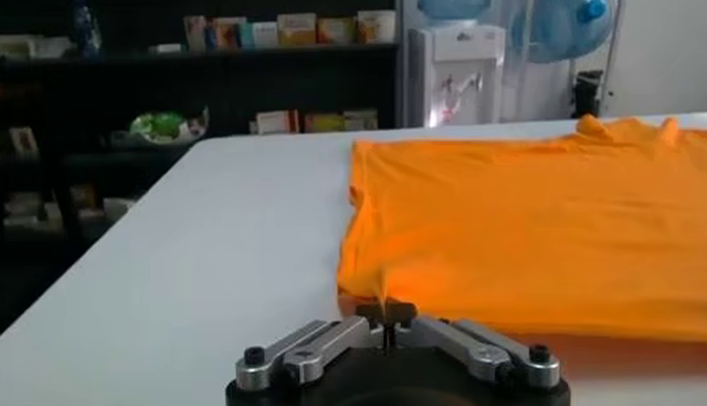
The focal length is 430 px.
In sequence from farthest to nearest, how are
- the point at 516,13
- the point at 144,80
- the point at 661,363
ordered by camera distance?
the point at 144,80
the point at 516,13
the point at 661,363

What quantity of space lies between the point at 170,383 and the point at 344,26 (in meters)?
1.701

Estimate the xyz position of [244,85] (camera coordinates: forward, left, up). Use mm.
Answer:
(1898, 480, 513)

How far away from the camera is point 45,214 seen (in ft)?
6.494

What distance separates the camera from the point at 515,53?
5.441ft

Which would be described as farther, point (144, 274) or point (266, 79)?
point (266, 79)

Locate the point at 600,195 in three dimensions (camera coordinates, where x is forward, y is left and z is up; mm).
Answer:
(431, -252, 7)

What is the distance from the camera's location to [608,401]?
219 millimetres

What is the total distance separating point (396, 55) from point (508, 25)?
0.456 metres

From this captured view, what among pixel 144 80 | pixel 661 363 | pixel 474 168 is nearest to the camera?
pixel 661 363

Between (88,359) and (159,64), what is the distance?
6.075 feet

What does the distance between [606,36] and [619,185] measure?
1.333 m

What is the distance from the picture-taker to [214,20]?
5.809 ft

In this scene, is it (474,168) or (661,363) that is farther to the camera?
(474,168)

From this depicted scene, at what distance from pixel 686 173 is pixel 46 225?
2.305m

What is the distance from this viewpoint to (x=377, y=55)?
1848 millimetres

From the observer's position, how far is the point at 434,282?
30.5 cm

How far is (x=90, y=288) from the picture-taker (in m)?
0.341

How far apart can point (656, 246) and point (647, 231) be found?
29 mm

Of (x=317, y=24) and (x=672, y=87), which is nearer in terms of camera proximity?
(x=317, y=24)

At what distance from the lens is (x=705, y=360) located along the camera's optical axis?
0.239 meters

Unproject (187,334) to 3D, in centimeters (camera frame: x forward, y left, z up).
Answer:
(28.7, 11.0, -8.7)

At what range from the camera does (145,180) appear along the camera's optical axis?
2018 mm
